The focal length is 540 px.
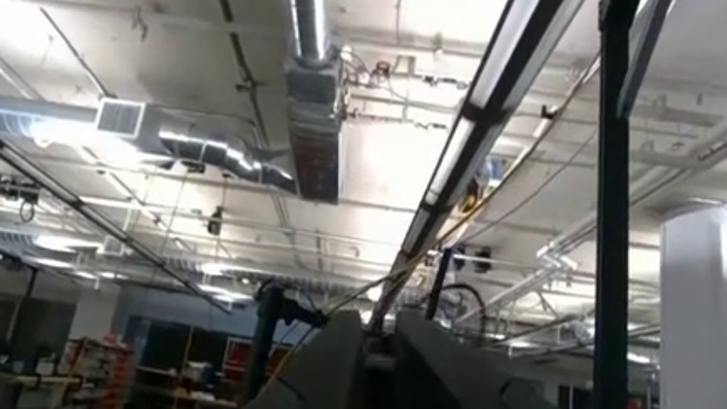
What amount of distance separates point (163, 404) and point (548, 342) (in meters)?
3.79

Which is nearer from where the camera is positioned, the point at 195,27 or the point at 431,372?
the point at 431,372

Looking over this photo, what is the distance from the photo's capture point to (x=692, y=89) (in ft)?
9.63

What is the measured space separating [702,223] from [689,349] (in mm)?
858

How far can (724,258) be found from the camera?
3664 millimetres

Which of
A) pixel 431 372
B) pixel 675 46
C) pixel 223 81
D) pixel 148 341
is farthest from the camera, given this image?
pixel 148 341

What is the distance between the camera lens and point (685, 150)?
3.01 metres

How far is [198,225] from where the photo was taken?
553.9 cm

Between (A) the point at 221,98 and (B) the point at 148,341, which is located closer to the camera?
(A) the point at 221,98

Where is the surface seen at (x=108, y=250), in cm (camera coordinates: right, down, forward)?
(-261.7, 47.1, 536.5)

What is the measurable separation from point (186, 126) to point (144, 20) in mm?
816

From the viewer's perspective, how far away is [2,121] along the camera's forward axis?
3.54 metres

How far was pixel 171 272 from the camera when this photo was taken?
17.648 ft

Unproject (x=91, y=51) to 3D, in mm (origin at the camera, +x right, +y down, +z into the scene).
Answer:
(-1665, -935, 3260)

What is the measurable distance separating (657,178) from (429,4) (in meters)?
1.76

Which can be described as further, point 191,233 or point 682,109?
point 191,233

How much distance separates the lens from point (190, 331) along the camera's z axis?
16.767ft

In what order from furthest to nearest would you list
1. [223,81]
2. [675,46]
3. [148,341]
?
[148,341]
[223,81]
[675,46]

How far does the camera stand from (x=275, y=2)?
8.973 feet

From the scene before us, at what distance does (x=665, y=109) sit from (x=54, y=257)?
5.39 metres

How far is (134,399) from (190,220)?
183.5 centimetres

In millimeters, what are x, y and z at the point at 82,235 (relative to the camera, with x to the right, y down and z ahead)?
(-2925, 322, 5447)

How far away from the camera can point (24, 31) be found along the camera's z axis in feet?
10.31
